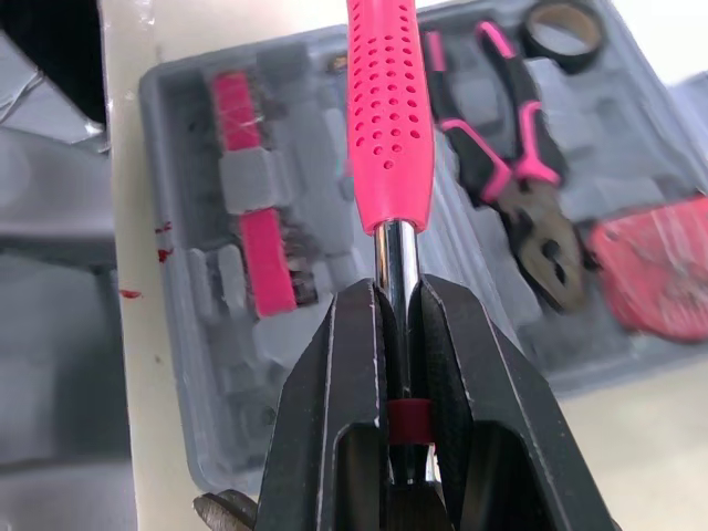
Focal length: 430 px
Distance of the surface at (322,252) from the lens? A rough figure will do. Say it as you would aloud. Seven inches
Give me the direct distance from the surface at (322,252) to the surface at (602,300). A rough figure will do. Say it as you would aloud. Five inches
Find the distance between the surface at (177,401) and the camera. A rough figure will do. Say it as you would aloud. Seven inches
